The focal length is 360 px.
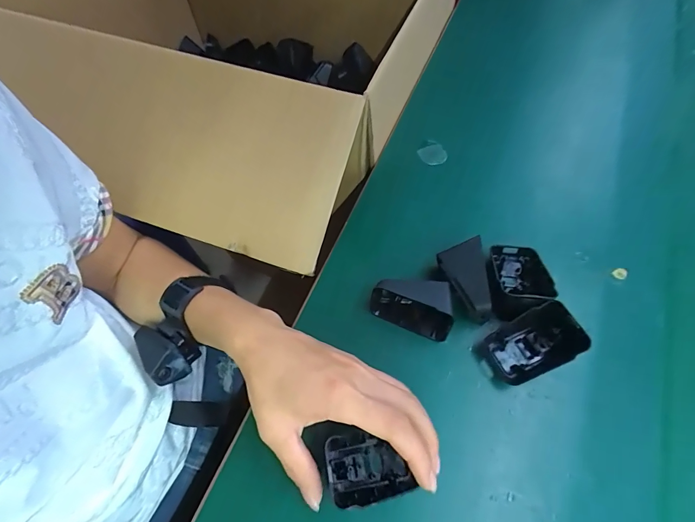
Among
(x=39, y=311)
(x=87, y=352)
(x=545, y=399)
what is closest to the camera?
(x=39, y=311)

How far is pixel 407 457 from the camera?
0.734 feet

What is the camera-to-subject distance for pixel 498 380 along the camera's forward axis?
29.9 centimetres

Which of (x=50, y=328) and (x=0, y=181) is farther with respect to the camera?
(x=50, y=328)

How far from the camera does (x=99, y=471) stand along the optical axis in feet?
1.00

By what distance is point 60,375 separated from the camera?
0.981ft

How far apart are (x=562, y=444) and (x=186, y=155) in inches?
19.09

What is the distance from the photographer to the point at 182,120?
1.391ft

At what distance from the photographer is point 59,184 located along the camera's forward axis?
26.3 cm

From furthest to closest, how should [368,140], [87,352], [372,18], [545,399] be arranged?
1. [372,18]
2. [368,140]
3. [87,352]
4. [545,399]

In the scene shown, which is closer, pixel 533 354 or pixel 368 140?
pixel 533 354

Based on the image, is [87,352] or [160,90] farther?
[160,90]

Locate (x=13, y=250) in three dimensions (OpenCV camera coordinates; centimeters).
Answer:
(-21.9, -0.7, 23.6)

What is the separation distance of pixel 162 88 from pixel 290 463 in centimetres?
40.6

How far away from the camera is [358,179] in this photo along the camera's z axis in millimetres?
444

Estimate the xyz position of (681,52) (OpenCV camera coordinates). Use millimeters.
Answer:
(475, -296, 513)

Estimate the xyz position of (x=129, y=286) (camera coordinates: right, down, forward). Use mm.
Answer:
(-217, 25, 361)

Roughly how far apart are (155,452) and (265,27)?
3.786 feet

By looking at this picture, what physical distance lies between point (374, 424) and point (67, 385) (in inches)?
10.23

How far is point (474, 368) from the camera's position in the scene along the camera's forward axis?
12.01 inches

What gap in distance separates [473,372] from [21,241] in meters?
0.34

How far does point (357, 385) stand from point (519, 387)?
0.471 ft

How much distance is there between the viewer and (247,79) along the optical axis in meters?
0.37
